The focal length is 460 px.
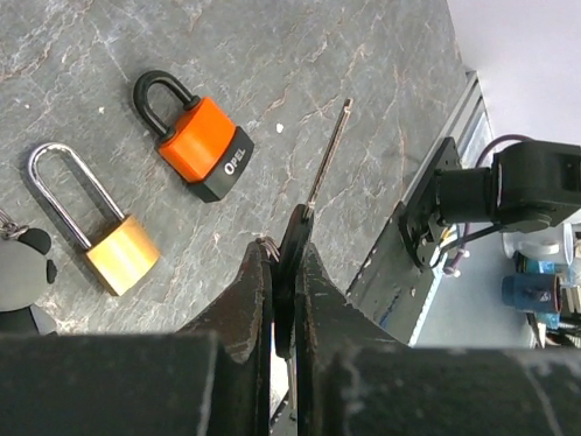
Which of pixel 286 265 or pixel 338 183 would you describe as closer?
pixel 286 265

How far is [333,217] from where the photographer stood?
374 millimetres

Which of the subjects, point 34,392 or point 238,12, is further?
point 238,12

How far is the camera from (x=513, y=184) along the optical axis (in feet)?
1.459

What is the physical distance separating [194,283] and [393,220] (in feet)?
0.843

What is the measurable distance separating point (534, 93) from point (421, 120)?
0.304 meters

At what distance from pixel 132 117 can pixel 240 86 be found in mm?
87

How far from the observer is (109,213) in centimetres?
21.9

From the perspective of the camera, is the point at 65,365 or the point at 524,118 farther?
the point at 524,118

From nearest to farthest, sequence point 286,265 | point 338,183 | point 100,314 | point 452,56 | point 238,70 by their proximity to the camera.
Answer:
1. point 286,265
2. point 100,314
3. point 238,70
4. point 338,183
5. point 452,56

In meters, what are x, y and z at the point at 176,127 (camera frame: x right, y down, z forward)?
(-0.060, -0.048, 0.239)

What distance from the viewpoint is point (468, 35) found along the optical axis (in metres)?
0.687

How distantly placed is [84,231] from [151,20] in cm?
11.9

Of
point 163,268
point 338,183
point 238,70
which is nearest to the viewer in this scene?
point 163,268

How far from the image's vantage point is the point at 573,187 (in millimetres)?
429

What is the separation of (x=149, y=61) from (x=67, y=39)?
1.76 inches

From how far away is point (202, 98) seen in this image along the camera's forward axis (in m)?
0.249

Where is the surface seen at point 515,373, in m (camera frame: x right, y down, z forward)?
(0.016, 0.011, 0.033)

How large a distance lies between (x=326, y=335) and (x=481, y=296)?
2.172ft

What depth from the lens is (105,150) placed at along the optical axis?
218 mm

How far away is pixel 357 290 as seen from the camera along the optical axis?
39.8cm

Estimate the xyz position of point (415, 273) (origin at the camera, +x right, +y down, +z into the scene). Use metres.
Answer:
(0.133, 0.059, 0.489)

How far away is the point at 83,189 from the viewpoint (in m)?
0.209
